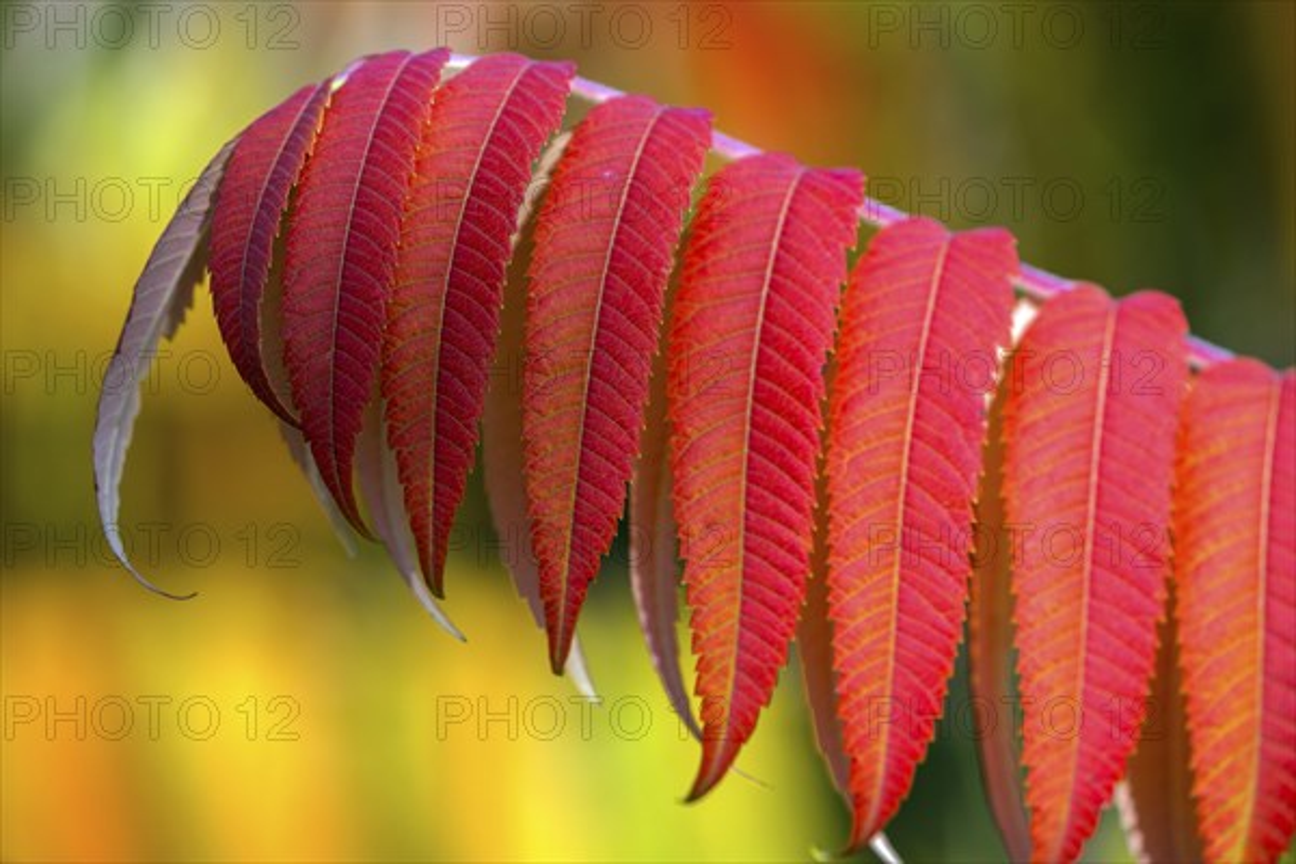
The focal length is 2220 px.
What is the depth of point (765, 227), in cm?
31.7
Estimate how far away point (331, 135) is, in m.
0.328
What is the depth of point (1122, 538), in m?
0.310
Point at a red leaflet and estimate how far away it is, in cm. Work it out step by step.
Pixel: (750, 424)
Edges: (711, 787), (776, 156)
Apparent span = √((776 − 711)² + (787 − 156)²) = 634 px
Actual span ≈ 8.8 cm
Depth = focal length × actual span / apparent span = 2220 × 8.8 / 634 = 30.8 cm
